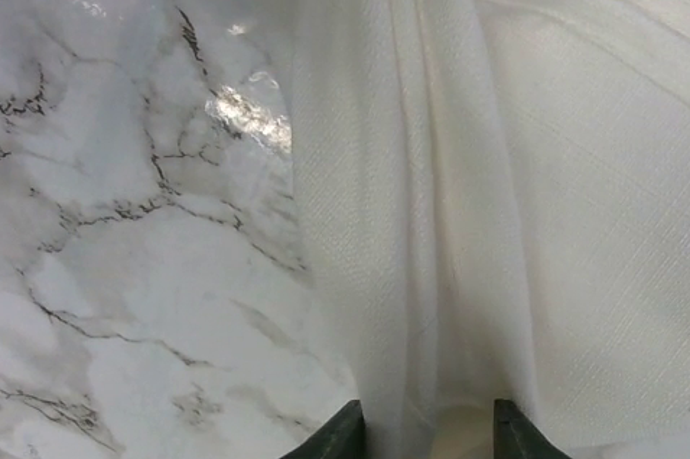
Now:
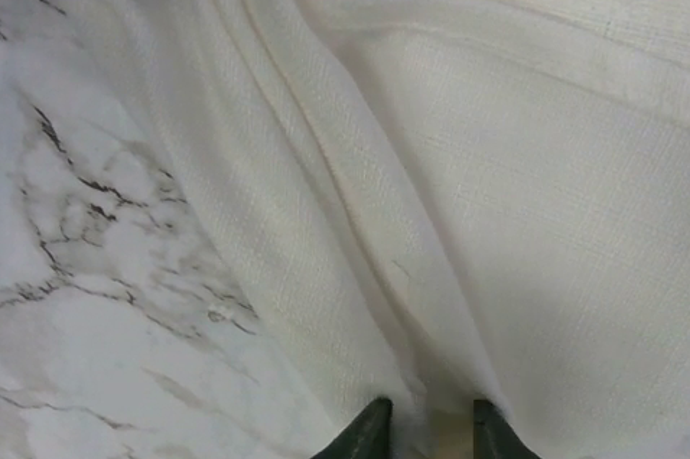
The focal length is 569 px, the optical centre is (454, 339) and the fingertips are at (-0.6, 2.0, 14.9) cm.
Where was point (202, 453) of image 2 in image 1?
[278, 397]
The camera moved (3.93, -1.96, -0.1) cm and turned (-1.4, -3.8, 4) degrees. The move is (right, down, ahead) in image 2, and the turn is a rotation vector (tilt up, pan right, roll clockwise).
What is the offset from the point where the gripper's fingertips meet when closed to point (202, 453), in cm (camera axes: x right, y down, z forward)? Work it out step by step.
Same point in image 1: (278, 397)
Lens distortion: small
Corrected for the turn = (278, 397) rotated by (1.4, 3.8, -4) degrees = (323, 393)
Disparity in x = 323 − 202 = 121 px
Pixels from centre = 323 − 454 = -131 px
Depth = (focal length × move right − pixels from centre × move ahead) ÷ disparity = (569 × 3.93 − (-131) × (-0.1)) ÷ 121 = (2236.17 − 13.1) ÷ 121 = 2223.07 ÷ 121 = 18.4 cm
Right of the camera = (x − centre x) × depth ÷ focal length = (202 − 454) × 18.4 ÷ 569 = -8.1 cm
Down from the camera = (y − centre y) × depth ÷ focal length = (453 − 339) × 18.4 ÷ 569 = 3.7 cm
Offset = (right, down, depth) − fingertips = (-8.1, 3.7, 18.4) − (-0.6, 2.0, 14.9) = (-7.5, 1.7, 3.5) cm
Would closing now pinch that exact spot? no
